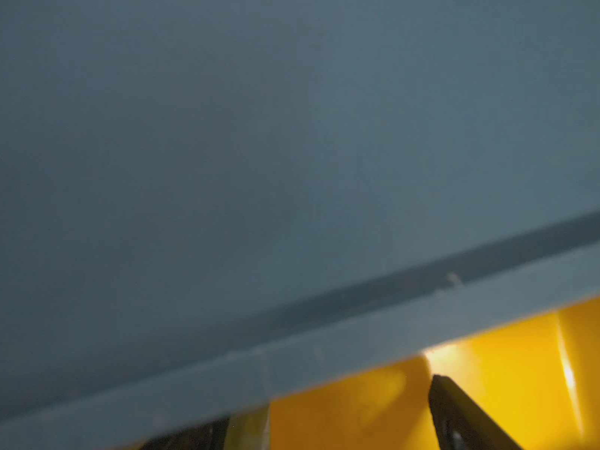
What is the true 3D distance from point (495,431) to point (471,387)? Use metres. approximately 0.041 m
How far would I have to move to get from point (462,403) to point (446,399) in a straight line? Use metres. approximately 0.006 m
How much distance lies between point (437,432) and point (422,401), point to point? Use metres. approximately 0.015 m
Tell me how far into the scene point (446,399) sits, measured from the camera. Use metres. approximately 0.076 m
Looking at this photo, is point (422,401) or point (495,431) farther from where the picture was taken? point (422,401)
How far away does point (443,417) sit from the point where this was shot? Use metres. approximately 0.077 m
